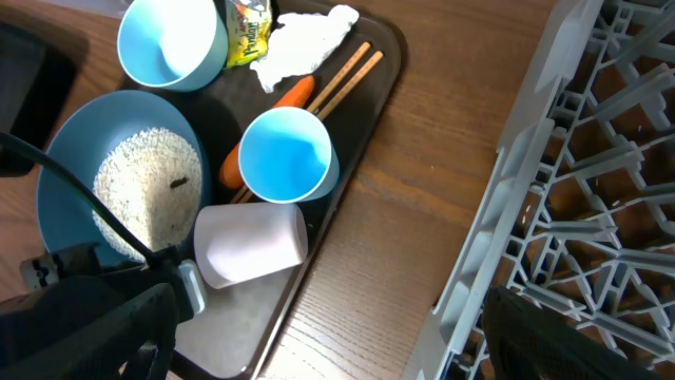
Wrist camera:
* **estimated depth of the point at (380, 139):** 13.3 inches
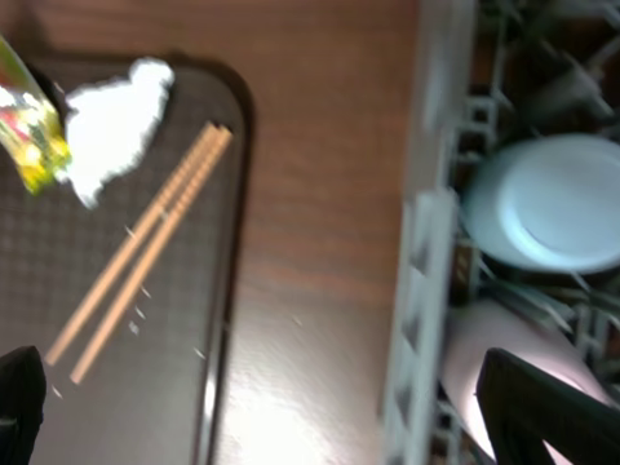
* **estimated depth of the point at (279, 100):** 11.9 inches
